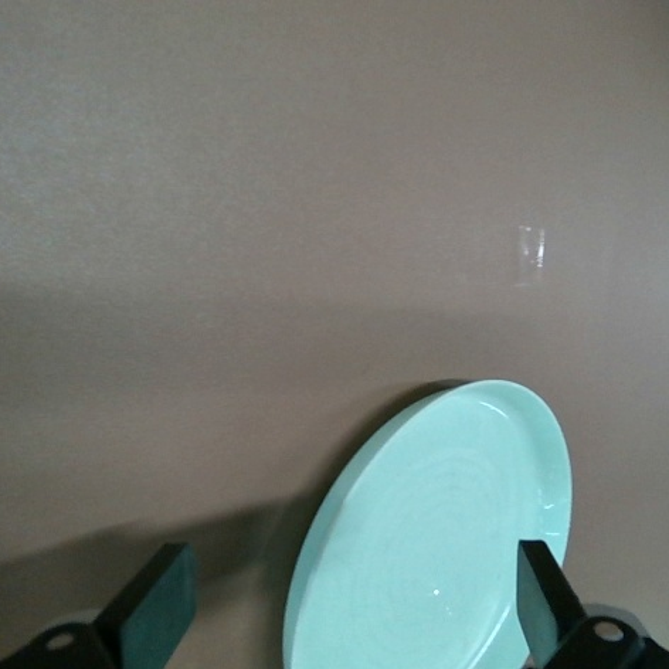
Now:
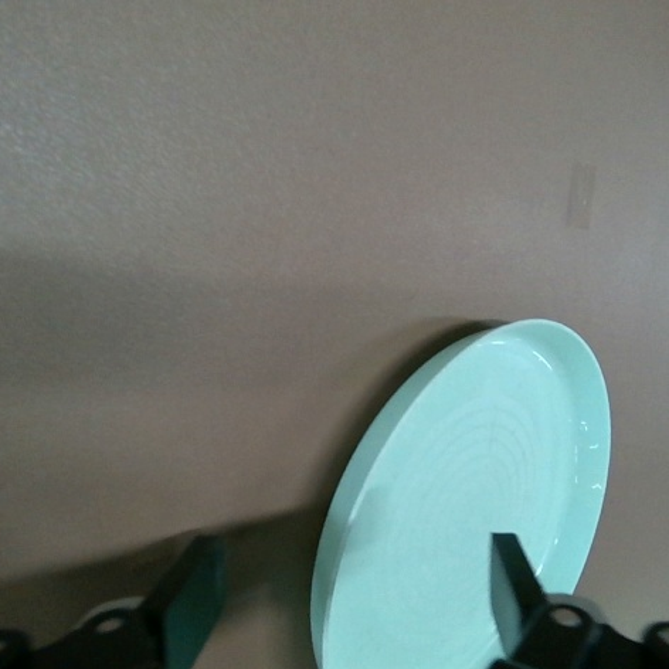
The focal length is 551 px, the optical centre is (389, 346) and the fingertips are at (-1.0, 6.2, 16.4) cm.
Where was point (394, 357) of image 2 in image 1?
[357, 421]
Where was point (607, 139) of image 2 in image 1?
[550, 197]
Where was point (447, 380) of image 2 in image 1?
[409, 437]
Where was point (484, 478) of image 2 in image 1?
[449, 521]
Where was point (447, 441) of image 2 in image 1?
[411, 490]
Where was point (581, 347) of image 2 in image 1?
[538, 404]
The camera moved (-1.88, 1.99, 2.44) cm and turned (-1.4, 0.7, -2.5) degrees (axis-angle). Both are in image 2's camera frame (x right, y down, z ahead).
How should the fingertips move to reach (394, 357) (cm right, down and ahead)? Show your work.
In image 1: (357, 421)
Lens distortion: small
Without the rotation = (357, 421) rotated by (1.4, -0.7, 2.5) degrees = (347, 406)
Parallax in y = 406 - 357 = 49 px
Pixels from centre = 406 - 346 = 60 px
Depth = (focal length · move down - pixels from centre · move ahead) / parallax = (551 · 1.99 - 60 · 2.44) / 49 = (1096.49 - 146.4) / 49 = 950.09 / 49 = 19.4 cm
Right of the camera = (x - centre x) · depth / focal length = (394 - 389) · 19.4 / 551 = 0.2 cm
Down from the camera = (y - centre y) · depth / focal length = (357 - 346) · 19.4 / 551 = 0.4 cm
From the fingertips = (right, down, depth) - fingertips = (0.2, 0.4, 19.4) - (-1.0, 6.2, 16.4) = (1.2, -5.8, 3.0) cm
Between the fingers? no
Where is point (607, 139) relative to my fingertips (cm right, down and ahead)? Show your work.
In image 1: (550, 197)
Lens distortion: small
Without the rotation = (550, 197) rotated by (1.4, -0.7, 2.5) degrees = (550, 190)
Parallax in x = 550 - 607 = -57 px
Pixels from centre = 550 - 389 = 161 px
Depth = (focal length · move right - pixels from centre · move ahead) / parallax = (551 · (-1.88) - 161 · 2.44) / (-57) = (-1035.88 - 392.84) / (-57) = -1428.72 / (-57) = 25.1 cm
Right of the camera = (x - centre x) · depth / focal length = (607 - 389) · 25.1 / 551 = 9.9 cm
Down from the camera = (y - centre y) · depth / focal length = (139 - 346) · 25.1 / 551 = -9.4 cm
From the fingertips = (right, down, depth) - fingertips = (9.9, -9.4, 25.1) - (-1.0, 6.2, 16.4) = (10.9, -15.6, 8.7) cm
Between the fingers? no
